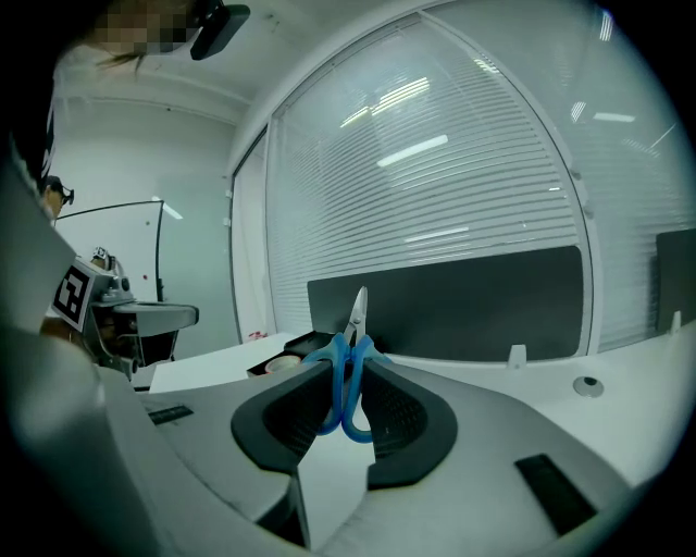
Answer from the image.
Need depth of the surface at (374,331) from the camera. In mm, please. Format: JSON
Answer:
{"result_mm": 453}
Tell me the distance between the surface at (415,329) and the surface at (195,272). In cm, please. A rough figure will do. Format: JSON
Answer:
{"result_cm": 181}
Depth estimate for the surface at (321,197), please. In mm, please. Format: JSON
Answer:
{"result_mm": 623}
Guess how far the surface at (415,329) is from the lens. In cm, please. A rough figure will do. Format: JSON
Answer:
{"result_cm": 38}
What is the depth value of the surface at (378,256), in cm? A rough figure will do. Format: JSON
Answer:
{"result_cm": 49}
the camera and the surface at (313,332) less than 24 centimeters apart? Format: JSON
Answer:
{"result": false}
